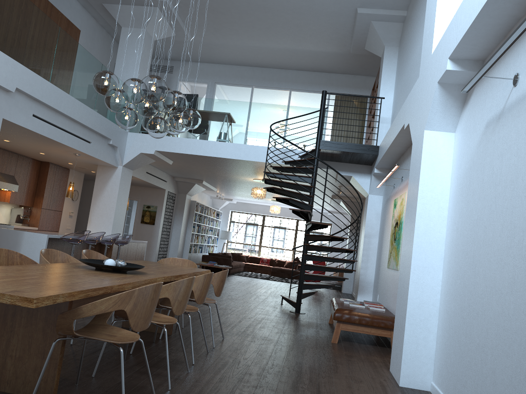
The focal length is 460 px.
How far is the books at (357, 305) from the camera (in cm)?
679.9
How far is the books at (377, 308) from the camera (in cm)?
673.5
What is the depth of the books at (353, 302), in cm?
706.8
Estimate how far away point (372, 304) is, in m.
7.042
